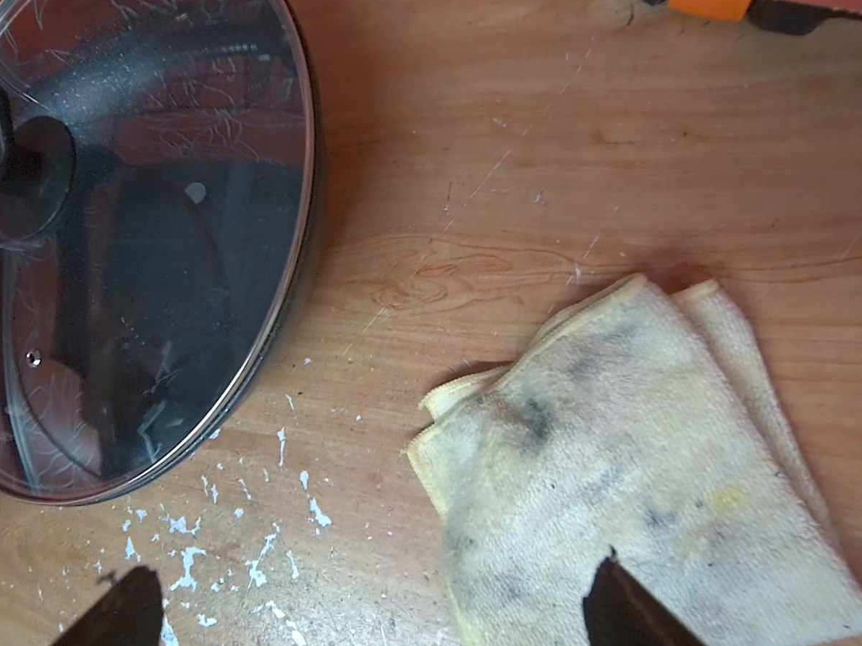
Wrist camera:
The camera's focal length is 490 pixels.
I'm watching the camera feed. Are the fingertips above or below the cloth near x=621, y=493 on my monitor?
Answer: Below.
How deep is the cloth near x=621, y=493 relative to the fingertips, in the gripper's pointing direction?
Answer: 10.1 cm.
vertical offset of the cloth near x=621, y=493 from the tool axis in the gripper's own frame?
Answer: Down 7.7 cm.
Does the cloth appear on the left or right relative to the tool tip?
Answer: Right.
